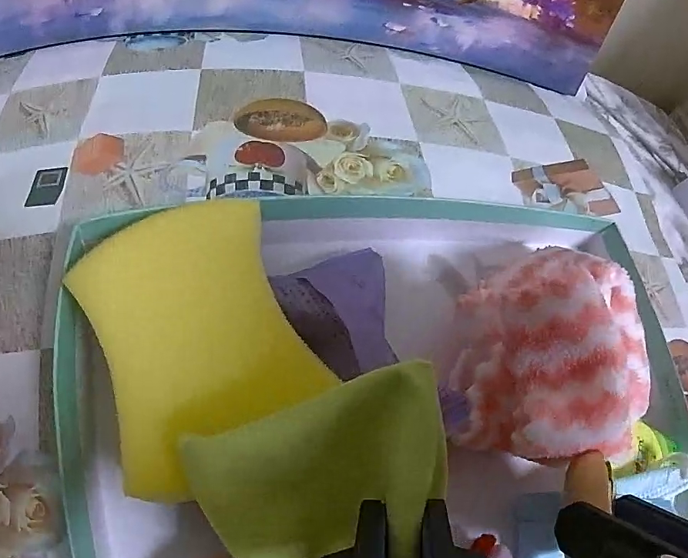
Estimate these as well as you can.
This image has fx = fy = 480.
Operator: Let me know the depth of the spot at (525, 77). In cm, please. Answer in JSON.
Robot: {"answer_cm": 37.3}
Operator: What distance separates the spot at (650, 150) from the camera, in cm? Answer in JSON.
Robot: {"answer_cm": 40.0}
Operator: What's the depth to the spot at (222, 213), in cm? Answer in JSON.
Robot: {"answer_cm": 17.0}
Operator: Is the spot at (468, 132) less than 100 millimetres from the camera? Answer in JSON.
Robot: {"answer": false}
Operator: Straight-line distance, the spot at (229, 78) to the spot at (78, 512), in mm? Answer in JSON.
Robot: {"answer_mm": 254}
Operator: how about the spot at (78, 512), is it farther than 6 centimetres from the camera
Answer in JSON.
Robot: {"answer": true}
